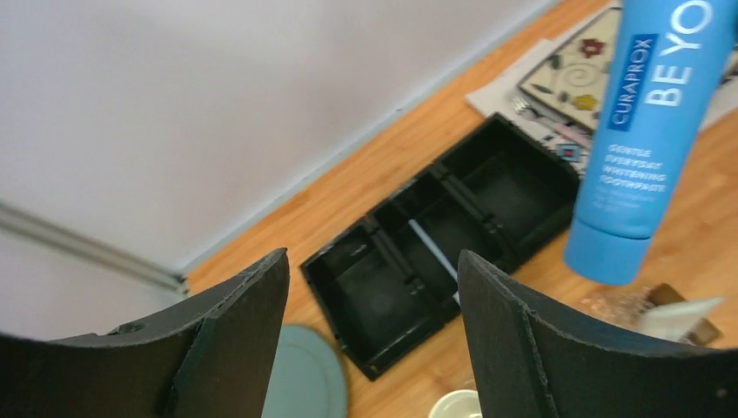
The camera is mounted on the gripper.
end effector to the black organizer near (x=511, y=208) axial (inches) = 10
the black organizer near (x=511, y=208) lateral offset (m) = right by 0.20
